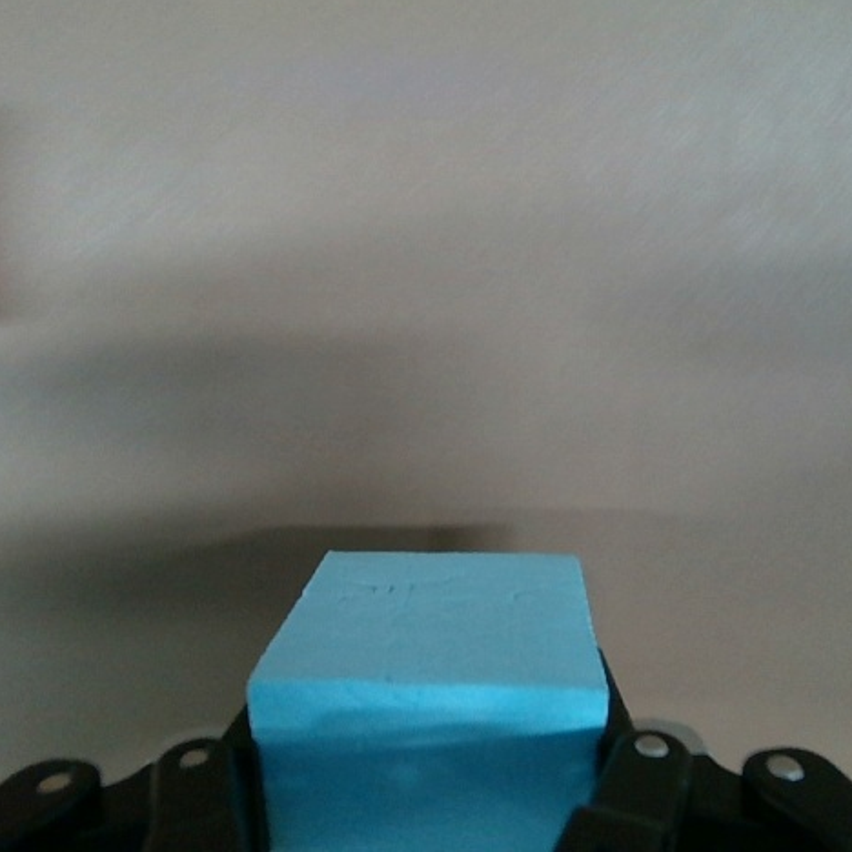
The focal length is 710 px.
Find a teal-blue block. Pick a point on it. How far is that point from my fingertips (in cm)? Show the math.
Where the fingertips would meet: pixel (442, 674), depth ≈ 16.4 cm
Teal-blue block: pixel (430, 696), depth ≈ 11.3 cm
Forward = object depth - fingertip depth = 11.3 - 16.4 = -5.1 cm
Right of the fingertips ≈ 0.1 cm
Down from the fingertips ≈ -1.5 cm
Total distance = sqrt(forward^2 + right^2 + down^2) = sqrt((-5.1)^2 + 0.1^2 + (-1.5)^2) = 5.3 cm
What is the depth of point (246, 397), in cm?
20.9
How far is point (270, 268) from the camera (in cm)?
20.1
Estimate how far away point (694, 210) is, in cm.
19.6
